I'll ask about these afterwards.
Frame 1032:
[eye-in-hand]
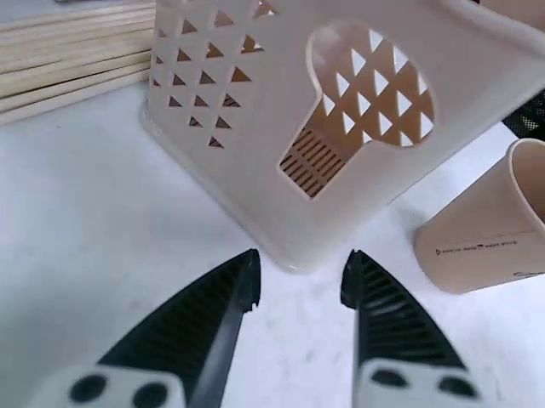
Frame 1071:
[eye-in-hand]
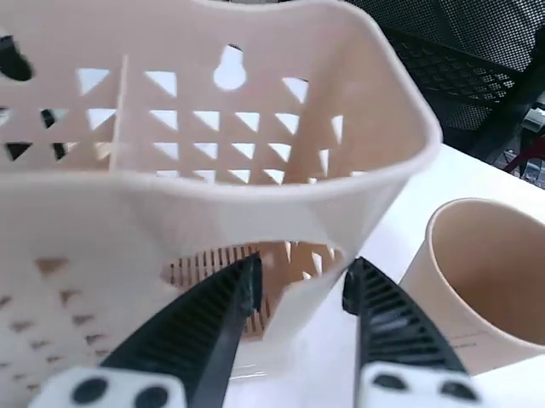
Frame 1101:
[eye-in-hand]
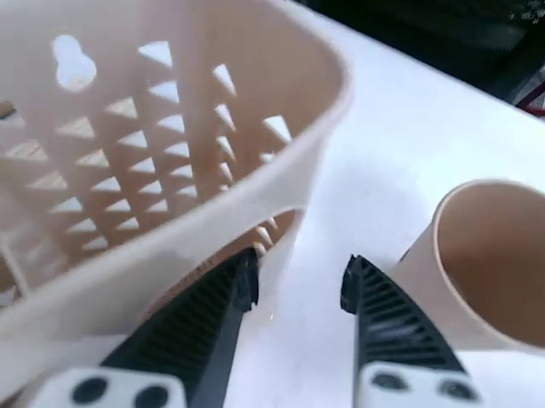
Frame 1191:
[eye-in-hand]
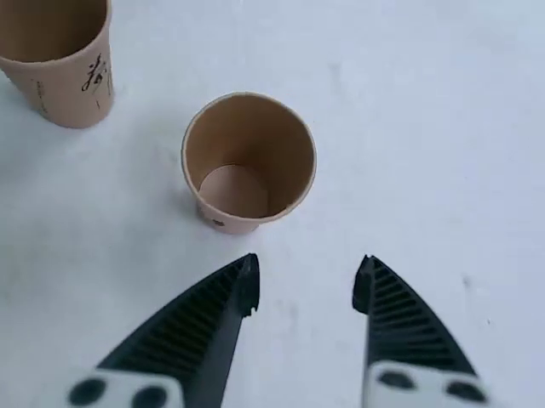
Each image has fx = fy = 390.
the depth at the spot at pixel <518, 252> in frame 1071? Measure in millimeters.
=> 191 mm.
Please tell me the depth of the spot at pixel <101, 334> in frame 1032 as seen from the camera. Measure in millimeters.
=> 172 mm.
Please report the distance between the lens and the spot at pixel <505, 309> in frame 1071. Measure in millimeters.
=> 203 mm.
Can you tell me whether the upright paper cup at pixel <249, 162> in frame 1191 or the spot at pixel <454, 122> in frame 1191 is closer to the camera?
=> The upright paper cup at pixel <249, 162> in frame 1191.
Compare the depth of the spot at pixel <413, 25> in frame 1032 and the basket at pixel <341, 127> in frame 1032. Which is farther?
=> The basket at pixel <341, 127> in frame 1032.
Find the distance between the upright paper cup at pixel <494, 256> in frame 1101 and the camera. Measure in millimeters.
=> 199 mm.
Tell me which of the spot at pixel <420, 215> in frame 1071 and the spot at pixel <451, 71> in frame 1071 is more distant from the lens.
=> The spot at pixel <451, 71> in frame 1071.
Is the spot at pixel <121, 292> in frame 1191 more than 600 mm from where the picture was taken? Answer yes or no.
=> No.
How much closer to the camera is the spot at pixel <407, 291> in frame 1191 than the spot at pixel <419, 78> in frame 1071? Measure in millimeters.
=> 447 mm.
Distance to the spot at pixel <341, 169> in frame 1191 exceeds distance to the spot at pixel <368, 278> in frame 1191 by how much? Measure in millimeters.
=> 194 mm.
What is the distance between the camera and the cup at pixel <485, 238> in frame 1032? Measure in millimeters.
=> 203 mm.
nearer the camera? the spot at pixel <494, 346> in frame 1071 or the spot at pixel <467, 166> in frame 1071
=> The spot at pixel <494, 346> in frame 1071.
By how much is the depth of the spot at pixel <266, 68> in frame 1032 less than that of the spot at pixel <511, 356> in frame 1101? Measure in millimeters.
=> 66 mm.
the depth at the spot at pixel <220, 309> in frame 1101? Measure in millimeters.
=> 102 mm.
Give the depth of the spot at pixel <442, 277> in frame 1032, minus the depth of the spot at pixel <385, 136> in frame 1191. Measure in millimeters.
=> -87 mm.
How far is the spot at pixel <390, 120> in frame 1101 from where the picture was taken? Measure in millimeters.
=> 277 mm.
